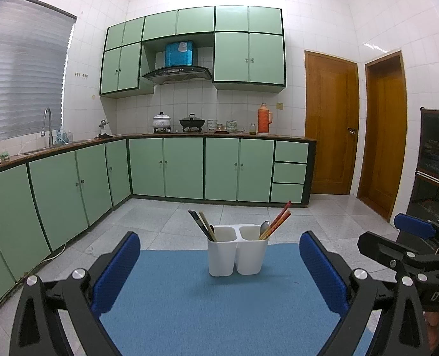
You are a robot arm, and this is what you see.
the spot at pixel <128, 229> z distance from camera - 156 cm.
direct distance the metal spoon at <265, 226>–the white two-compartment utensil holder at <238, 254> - 10 cm.
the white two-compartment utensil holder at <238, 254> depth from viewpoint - 46 cm.
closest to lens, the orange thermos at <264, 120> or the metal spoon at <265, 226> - The metal spoon.
